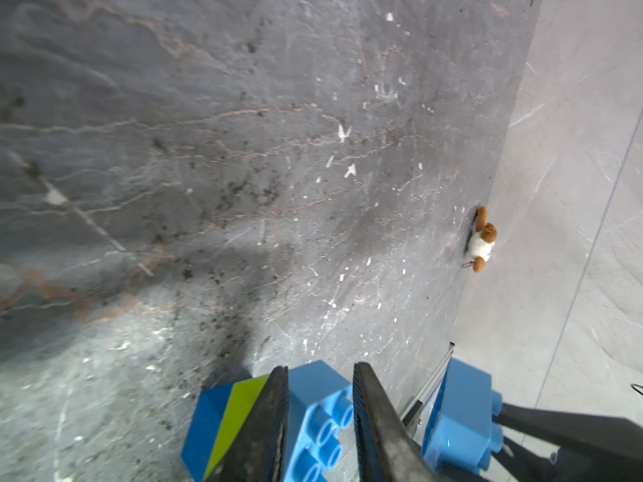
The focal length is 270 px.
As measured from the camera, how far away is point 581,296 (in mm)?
521

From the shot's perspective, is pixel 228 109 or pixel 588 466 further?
pixel 588 466

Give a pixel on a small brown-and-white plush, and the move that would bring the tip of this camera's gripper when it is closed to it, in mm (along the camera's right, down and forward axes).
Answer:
(484, 239), offset (286, -50, 377)

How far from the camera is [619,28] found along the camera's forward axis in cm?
44.9

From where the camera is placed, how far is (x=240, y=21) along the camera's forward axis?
97 millimetres

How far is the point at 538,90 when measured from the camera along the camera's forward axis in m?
0.52

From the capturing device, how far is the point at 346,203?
0.586 ft

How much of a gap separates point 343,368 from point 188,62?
22.9 centimetres

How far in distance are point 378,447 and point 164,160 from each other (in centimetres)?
10.3

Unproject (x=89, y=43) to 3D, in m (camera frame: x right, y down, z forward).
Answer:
(-0.062, -0.050, 0.070)

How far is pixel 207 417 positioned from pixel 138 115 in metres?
0.12

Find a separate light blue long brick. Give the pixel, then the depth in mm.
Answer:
(463, 417), 115 mm

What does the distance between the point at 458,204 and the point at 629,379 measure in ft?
1.54

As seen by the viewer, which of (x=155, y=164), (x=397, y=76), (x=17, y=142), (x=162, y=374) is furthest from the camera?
(x=397, y=76)

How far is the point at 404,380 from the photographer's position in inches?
16.06

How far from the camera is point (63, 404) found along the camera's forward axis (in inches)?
3.53

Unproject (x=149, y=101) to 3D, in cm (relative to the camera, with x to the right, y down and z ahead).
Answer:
(-5.4, -4.1, 8.4)

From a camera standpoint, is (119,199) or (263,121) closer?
(119,199)

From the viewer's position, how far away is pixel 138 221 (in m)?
0.09
